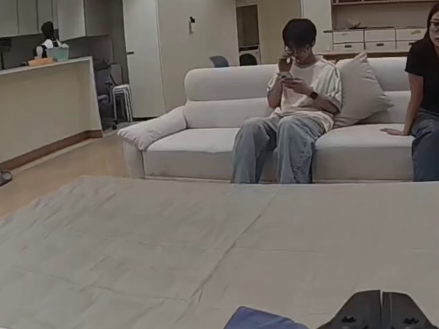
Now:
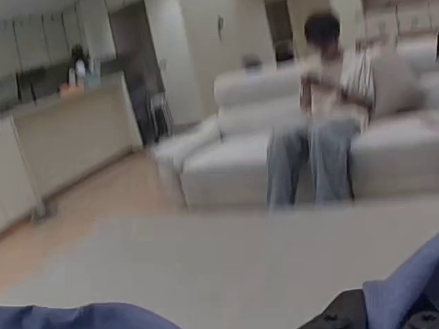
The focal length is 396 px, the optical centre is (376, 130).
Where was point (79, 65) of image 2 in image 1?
[47, 42]
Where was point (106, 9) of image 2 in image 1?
out of view
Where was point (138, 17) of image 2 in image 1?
[112, 2]
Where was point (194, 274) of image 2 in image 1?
[174, 229]
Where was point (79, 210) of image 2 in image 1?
[33, 184]
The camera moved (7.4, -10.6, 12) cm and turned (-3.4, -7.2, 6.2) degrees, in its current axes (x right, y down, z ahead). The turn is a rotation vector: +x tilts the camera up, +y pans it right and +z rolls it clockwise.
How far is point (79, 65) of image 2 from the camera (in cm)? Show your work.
In image 1: (47, 42)
Lens distortion: too large to triangulate
Estimated depth ≈ 449.8 cm
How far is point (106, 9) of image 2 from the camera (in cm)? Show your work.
In image 1: out of view, so can't triangulate
Estimated depth ≈ 486.0 cm
